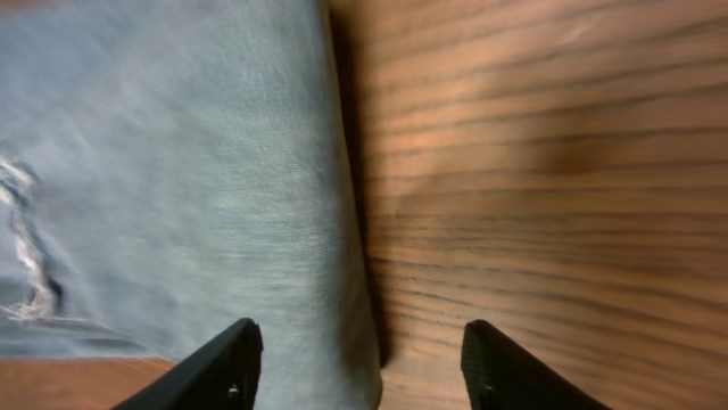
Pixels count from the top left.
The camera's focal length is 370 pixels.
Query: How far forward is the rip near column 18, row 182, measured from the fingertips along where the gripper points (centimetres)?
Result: 16.8cm
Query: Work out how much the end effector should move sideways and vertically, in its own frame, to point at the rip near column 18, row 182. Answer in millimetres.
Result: Left: 243mm; down: 23mm
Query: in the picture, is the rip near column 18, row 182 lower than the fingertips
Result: No
